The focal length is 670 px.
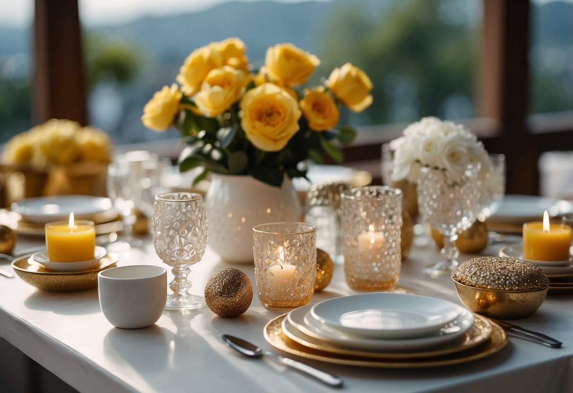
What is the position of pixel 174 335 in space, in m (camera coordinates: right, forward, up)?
(-0.16, 0.95, -0.20)

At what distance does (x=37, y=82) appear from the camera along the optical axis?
9.46 ft

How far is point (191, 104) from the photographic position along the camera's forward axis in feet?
4.52

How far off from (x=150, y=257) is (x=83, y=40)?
1793 millimetres

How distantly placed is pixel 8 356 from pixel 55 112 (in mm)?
1750

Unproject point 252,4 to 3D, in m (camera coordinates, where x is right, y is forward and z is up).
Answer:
(-0.21, 4.12, 1.19)

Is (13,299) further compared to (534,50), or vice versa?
(534,50)

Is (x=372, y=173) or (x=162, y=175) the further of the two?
(x=372, y=173)

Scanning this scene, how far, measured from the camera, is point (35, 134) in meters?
2.15

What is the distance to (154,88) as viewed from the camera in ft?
13.0

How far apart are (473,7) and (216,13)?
7.01 feet

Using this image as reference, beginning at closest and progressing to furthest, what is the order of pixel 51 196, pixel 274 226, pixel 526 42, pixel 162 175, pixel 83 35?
pixel 274 226 → pixel 162 175 → pixel 51 196 → pixel 83 35 → pixel 526 42

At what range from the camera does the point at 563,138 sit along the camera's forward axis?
4.66 m

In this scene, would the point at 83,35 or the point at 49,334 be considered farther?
the point at 83,35

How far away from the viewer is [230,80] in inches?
49.8

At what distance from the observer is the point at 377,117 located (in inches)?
245

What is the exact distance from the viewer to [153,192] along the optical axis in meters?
1.57

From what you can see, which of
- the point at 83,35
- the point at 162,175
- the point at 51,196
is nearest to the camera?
the point at 162,175

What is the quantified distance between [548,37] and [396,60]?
5.20 feet

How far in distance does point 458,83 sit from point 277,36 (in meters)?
2.94

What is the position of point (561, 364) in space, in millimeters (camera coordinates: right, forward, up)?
(343, 830, -209)

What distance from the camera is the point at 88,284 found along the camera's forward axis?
1187mm

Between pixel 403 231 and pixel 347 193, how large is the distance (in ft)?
0.62
